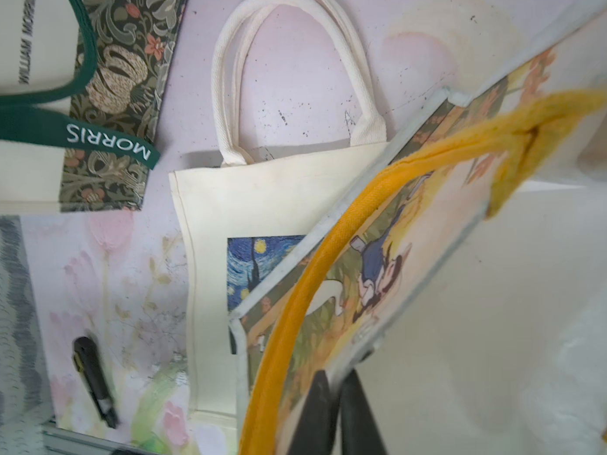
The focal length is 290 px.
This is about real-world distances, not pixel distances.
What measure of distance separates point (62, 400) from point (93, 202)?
436 mm

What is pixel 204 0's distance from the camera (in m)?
0.376

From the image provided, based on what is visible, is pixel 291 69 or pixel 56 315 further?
pixel 56 315

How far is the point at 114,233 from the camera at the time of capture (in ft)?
1.640

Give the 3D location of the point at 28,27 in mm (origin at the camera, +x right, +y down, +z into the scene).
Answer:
(-267, -183, 309)

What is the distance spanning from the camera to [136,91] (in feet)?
1.330

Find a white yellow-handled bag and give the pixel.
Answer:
[506,302]

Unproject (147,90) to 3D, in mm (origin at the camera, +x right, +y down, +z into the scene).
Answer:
(-207, -173, 411)

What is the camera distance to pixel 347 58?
0.295 meters

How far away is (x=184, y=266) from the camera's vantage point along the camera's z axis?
17.53 inches

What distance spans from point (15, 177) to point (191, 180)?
0.567 feet

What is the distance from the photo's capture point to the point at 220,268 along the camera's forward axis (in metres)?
0.405

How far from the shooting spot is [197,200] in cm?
39.0

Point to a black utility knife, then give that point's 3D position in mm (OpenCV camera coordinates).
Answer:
(93,379), at (-351, 240, 541)

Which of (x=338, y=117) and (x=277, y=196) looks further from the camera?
(x=277, y=196)

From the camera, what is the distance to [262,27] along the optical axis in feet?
1.135

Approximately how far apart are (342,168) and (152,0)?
306 millimetres

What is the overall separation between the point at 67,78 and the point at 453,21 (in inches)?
16.12

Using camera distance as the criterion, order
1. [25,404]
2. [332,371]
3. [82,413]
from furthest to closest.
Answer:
[25,404] → [82,413] → [332,371]
